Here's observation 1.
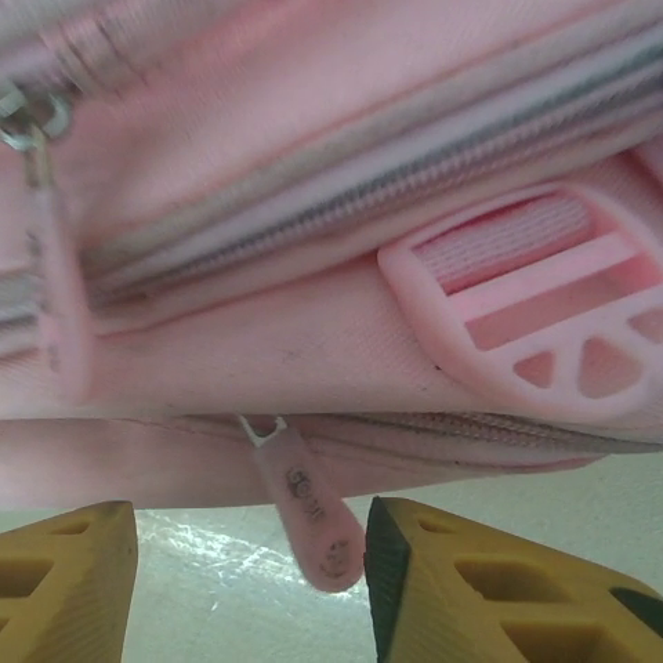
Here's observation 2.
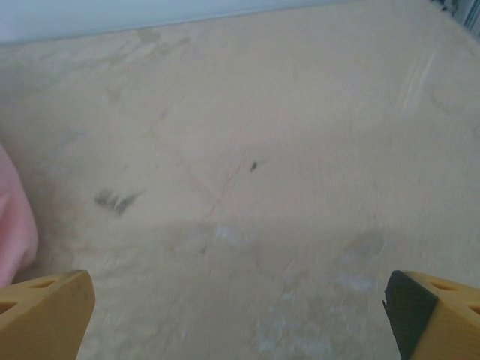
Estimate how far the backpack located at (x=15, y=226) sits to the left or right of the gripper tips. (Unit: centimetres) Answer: left by 13.4
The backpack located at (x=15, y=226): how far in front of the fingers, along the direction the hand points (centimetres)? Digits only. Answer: 7.2
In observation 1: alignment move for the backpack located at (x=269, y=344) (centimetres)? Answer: right by 0.1; up by 3.1
